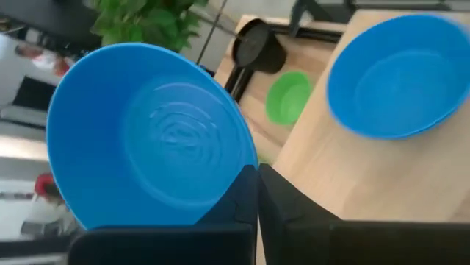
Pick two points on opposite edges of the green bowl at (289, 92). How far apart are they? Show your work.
Actual size: about 11.9 cm
Edges: (275, 122), (300, 71)
Apparent size = sqrt((300 - 275)^2 + (122 - 71)^2) = 57 px
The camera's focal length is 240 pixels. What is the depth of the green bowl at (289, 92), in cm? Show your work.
Distance from the camera = focal length * actual size / apparent size = 240 * 11.9 / 57 = 50.1 cm
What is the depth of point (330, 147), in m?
0.310
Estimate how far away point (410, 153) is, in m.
0.244
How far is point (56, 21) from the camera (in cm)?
79.4
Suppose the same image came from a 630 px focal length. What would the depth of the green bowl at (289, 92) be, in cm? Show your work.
Distance from the camera = focal length * actual size / apparent size = 630 * 11.9 / 57 = 131.5 cm
